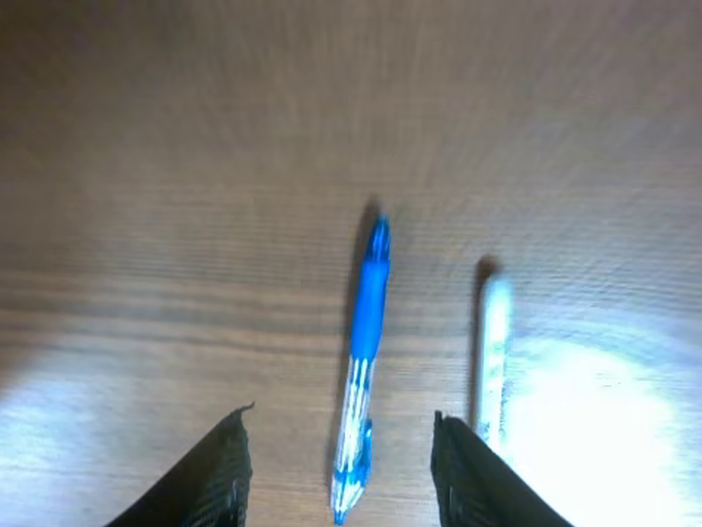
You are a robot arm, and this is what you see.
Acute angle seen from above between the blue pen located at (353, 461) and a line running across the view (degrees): 84°
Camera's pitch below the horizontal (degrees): 74°
